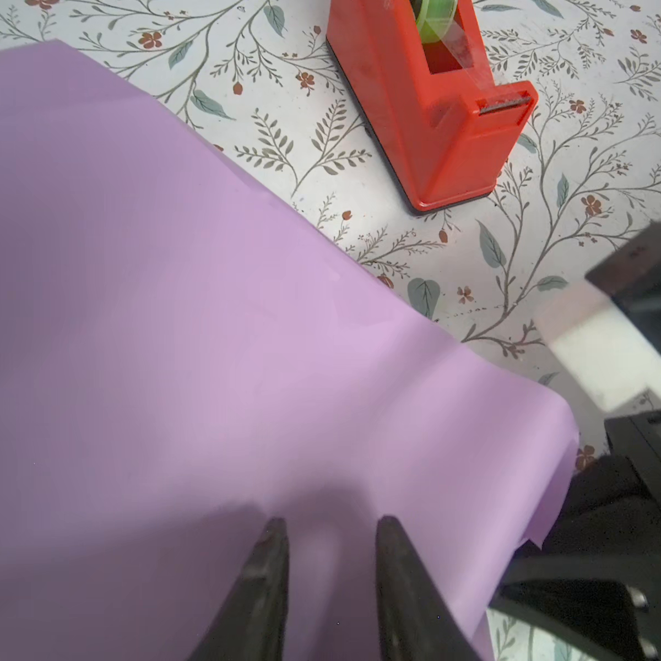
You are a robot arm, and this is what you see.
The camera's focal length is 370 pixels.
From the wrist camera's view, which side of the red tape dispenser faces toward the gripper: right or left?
left

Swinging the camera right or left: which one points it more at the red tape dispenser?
right

